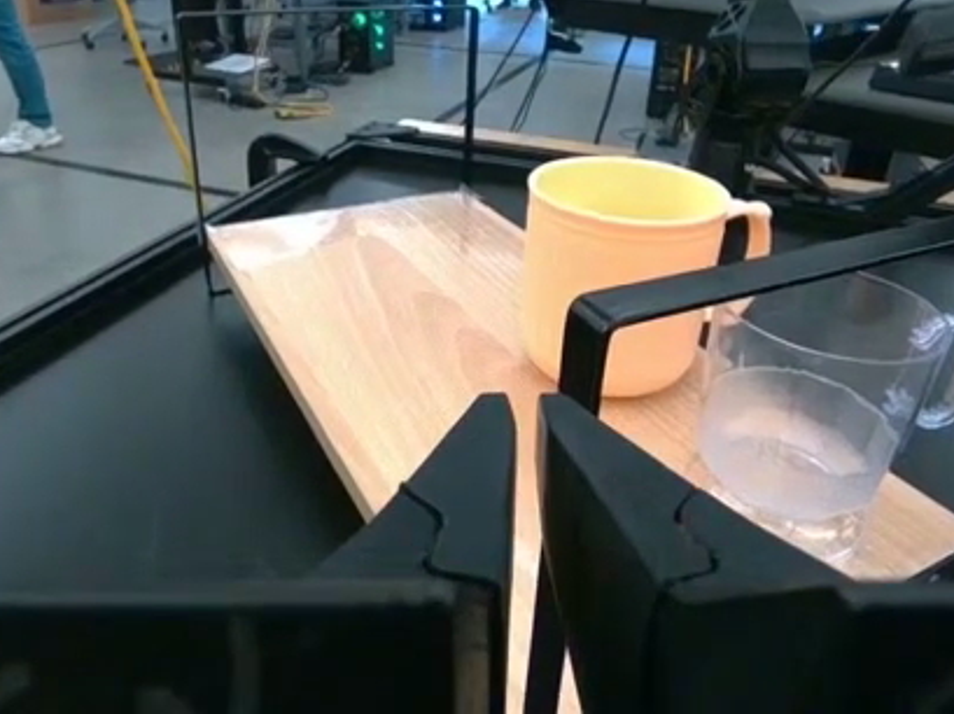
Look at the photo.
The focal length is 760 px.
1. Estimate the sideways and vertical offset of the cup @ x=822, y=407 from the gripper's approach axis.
The sideways and vertical offset from the gripper's axis to the cup @ x=822, y=407 is 10.7cm to the right and 5.9cm down.
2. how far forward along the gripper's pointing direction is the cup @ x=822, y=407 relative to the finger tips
For the fingertips to be even with the cup @ x=822, y=407, the arm must advance 12.0cm.
